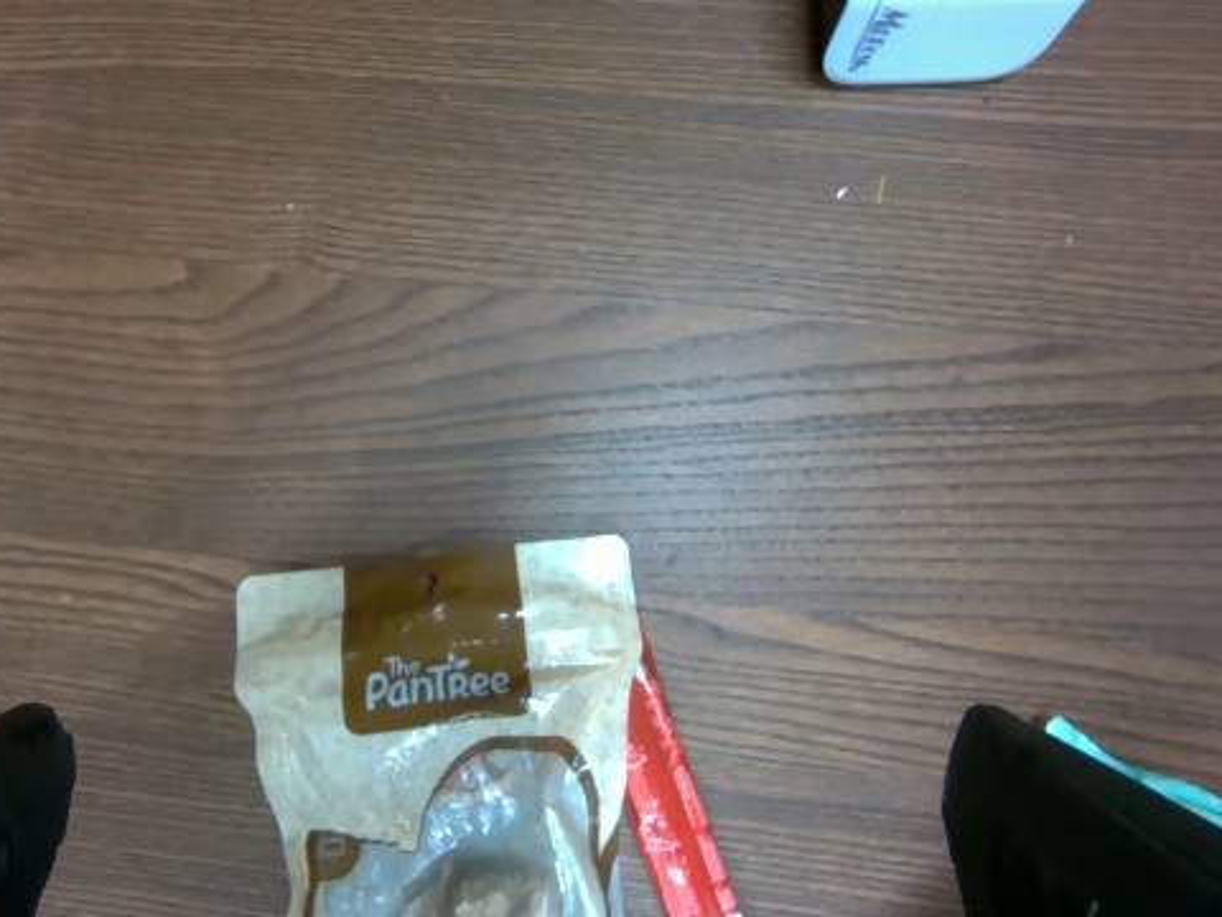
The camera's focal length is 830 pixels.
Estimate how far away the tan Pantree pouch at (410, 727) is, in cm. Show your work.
True size ≈ 14.2 cm
Endpoints: (255, 727), (625, 727)
Size in the image = 625 - 255 = 370 px
Distance = focal length * true size / size in the image = 830 * 14.2 / 370 = 31.9 cm
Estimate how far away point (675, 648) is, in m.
0.331
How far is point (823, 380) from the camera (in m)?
0.340
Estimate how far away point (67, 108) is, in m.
0.361
